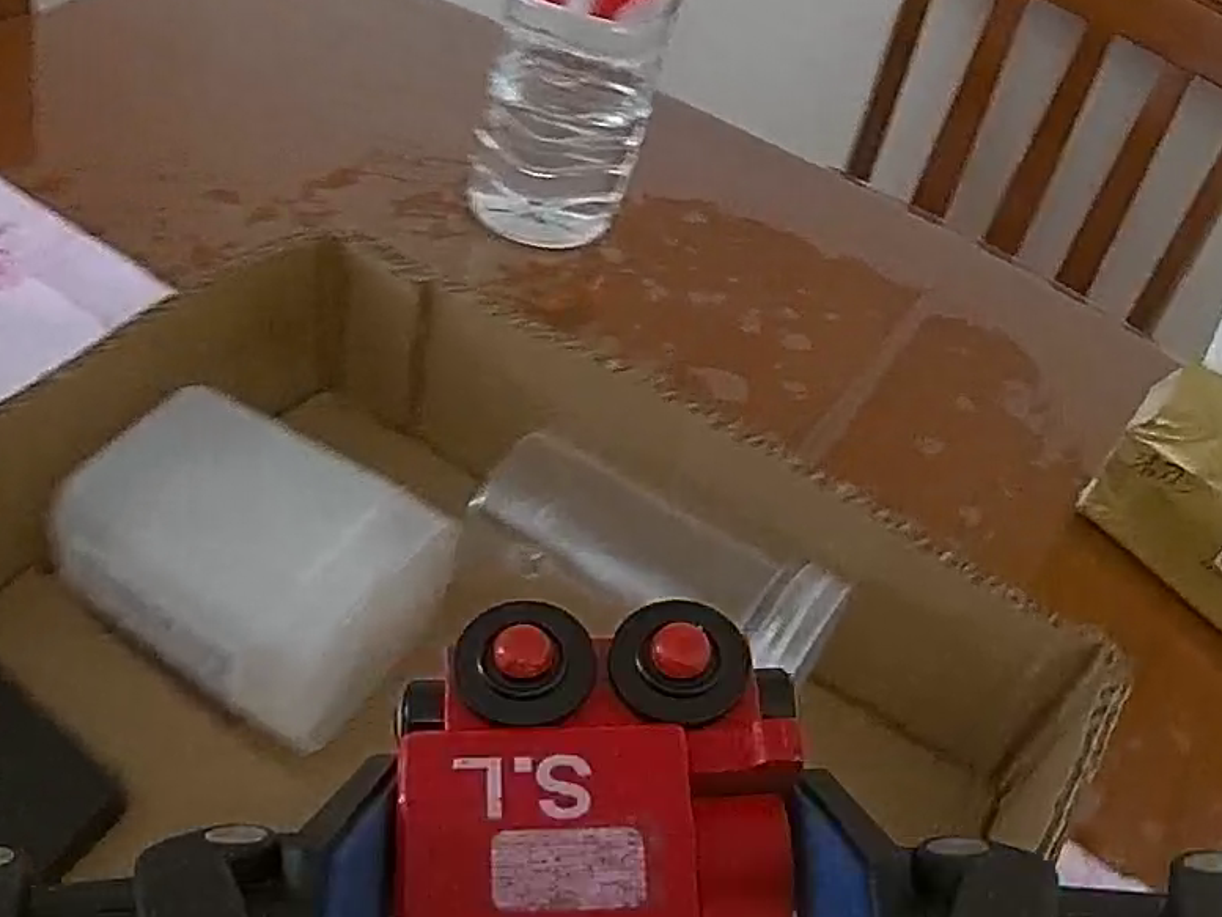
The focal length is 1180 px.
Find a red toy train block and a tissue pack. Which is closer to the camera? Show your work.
Red toy train block: pixel (592, 798), depth ≈ 12.6 cm
Tissue pack: pixel (1221, 493), depth ≈ 36.6 cm
Compare the depths: 12.6 < 36.6
Closer to the camera: red toy train block
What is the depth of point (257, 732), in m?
0.271
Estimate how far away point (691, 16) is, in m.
1.218
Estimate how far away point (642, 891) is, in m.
0.120
